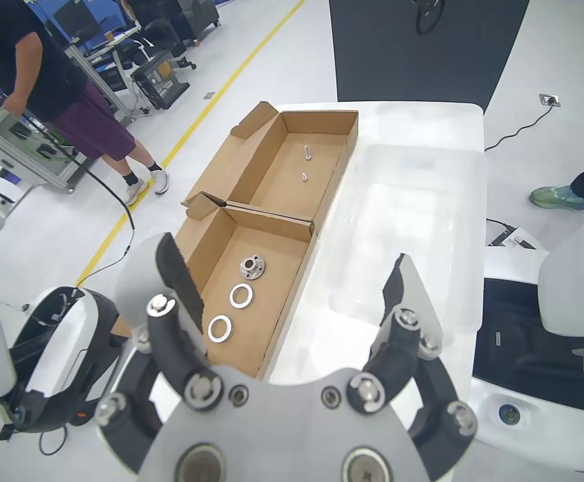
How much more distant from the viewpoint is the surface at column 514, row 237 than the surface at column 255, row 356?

Roughly 0.502 m.

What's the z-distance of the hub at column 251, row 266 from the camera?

Estimated at 0.463 m.

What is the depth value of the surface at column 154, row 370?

0.079 m.

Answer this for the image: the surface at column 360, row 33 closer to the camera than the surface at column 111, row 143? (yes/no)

Yes.

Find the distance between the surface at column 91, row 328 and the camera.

1.076 m, roughly.

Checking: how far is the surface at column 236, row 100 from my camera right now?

The surface at column 236, row 100 sits about 2.224 m away.

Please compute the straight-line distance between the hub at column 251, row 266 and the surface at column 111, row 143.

Approximately 1.540 m.

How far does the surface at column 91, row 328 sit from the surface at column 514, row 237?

About 2.072 m apart.

